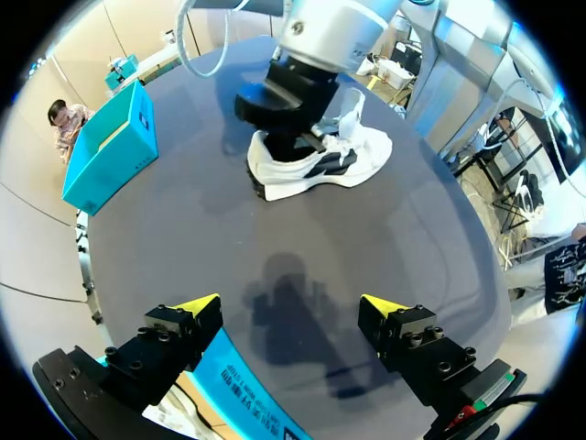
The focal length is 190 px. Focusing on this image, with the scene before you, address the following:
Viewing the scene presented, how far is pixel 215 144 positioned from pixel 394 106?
1213 millimetres

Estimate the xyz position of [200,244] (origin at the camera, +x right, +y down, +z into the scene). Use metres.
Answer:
(-0.166, 0.037, 0.326)

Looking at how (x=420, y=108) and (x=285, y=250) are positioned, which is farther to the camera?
(x=420, y=108)

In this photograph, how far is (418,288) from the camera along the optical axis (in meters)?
0.296

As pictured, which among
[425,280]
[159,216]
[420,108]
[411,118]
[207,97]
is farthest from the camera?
[411,118]

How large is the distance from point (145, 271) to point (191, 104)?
0.489 meters

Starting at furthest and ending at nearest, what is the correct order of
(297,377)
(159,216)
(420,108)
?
1. (420,108)
2. (159,216)
3. (297,377)

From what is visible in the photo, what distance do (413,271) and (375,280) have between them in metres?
0.084

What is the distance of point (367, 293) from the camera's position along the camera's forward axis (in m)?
0.297

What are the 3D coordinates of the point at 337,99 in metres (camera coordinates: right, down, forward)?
(0.127, -0.345, 0.446)

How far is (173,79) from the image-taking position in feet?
1.771

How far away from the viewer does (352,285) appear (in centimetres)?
30.3

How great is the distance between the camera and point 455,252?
31.3 centimetres

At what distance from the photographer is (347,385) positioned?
0.244m

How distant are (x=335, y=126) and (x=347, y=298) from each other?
0.283 metres

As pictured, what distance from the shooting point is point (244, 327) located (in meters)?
0.282

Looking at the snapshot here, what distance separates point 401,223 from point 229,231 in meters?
0.326

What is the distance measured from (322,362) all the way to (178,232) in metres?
0.356

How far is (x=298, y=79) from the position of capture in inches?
6.36

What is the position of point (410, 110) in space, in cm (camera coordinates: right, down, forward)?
(55.9, -53.3, 66.6)

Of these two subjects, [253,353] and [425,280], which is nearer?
[253,353]

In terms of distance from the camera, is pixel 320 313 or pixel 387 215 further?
pixel 387 215

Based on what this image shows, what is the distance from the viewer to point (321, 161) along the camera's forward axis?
0.965ft
